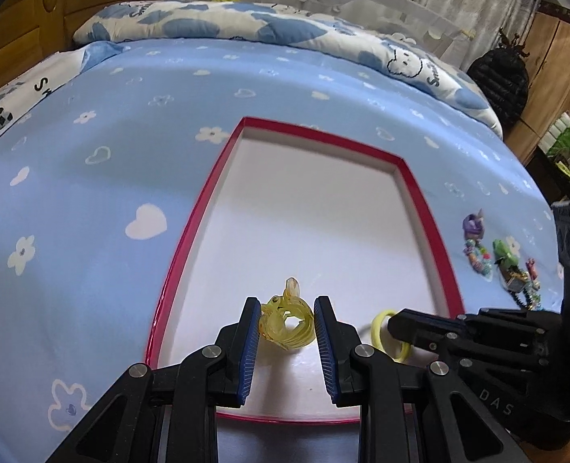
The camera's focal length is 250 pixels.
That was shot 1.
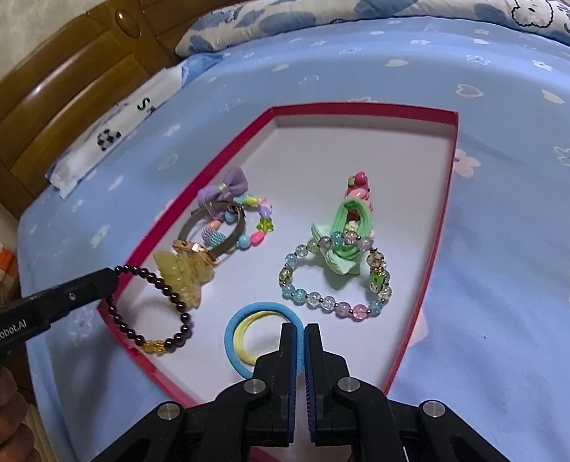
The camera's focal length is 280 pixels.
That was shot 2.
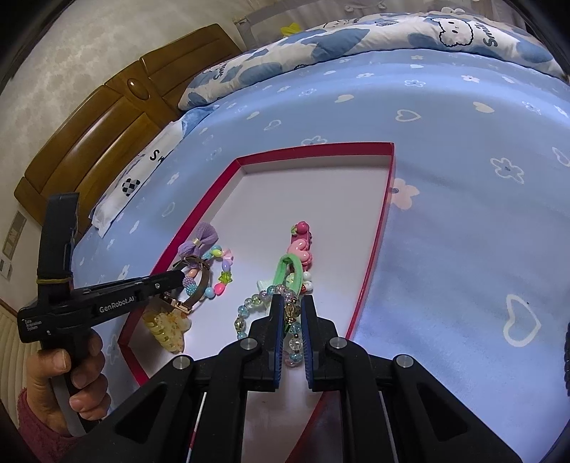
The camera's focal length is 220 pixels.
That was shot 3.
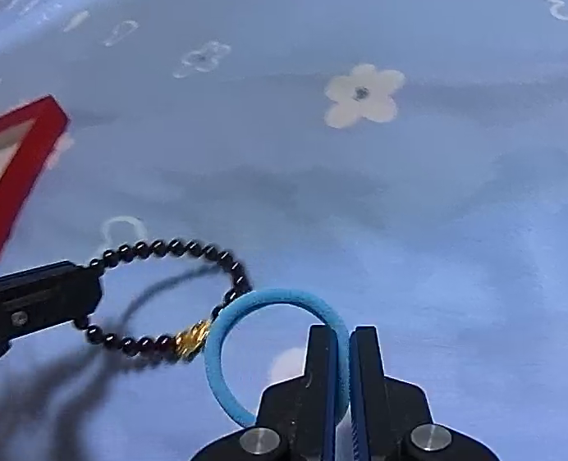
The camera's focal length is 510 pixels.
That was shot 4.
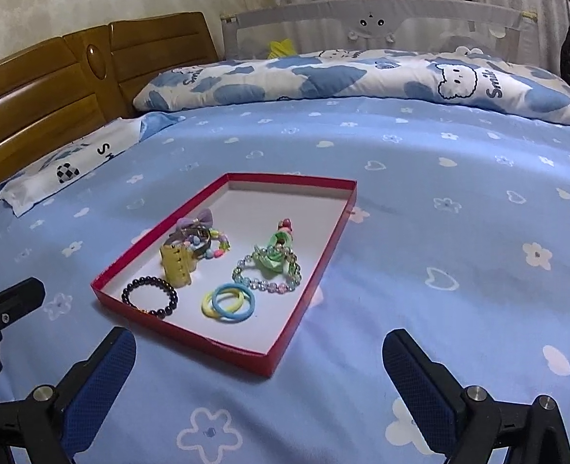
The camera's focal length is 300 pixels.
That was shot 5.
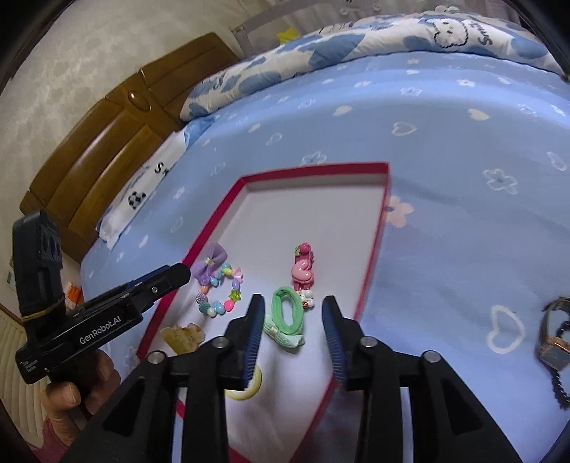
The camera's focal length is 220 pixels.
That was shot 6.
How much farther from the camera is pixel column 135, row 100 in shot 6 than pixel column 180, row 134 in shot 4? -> 51 centimetres.
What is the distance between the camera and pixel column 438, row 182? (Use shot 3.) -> Approx. 16 centimetres.
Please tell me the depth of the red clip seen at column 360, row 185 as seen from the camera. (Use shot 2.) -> Approx. 20 centimetres.
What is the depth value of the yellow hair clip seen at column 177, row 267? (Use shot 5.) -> Approx. 29 centimetres.
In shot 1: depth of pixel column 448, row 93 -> Approx. 76 centimetres.
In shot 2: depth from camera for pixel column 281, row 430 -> Approx. 6 centimetres.
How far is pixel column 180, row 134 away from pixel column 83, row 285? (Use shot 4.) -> Approx. 14 centimetres.
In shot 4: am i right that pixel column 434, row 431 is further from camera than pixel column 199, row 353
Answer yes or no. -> No.
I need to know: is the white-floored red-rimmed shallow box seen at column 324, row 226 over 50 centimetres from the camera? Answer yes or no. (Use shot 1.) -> No.
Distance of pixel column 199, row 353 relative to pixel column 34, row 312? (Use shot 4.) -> Approx. 7 centimetres.
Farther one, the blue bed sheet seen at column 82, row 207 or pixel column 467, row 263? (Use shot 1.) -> Pixel column 467, row 263.
